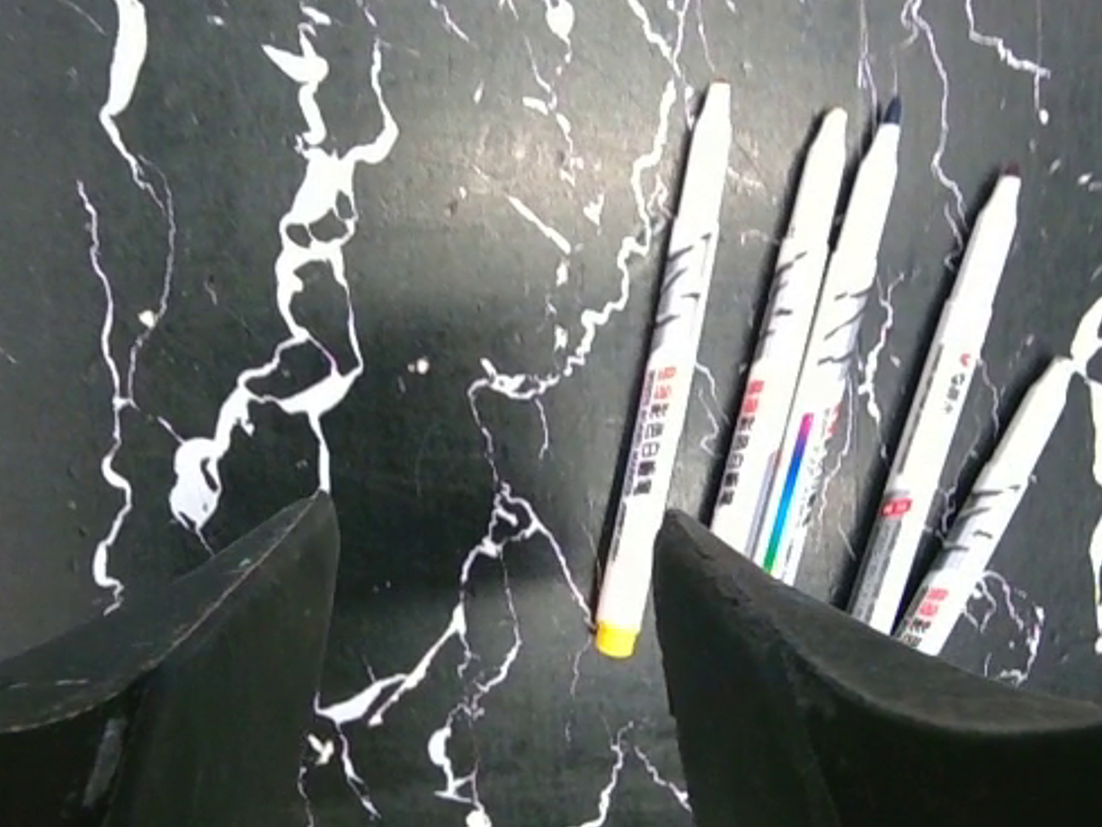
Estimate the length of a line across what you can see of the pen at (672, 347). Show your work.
Physical span ≈ 12.9 cm
Edges: (612, 656), (725, 84)
Span in pixels = √((725 − 612)² + (656 − 84)²) = 583 px
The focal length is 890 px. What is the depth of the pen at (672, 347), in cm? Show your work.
Depth = focal length × physical span / span in pixels = 890 × 12.9 / 583 = 19.7 cm
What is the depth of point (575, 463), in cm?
20.5
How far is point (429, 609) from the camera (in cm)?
20.7
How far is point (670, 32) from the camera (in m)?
0.193
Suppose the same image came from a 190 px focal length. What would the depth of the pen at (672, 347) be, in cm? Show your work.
Depth = focal length × physical span / span in pixels = 190 × 12.9 / 583 = 4.2 cm
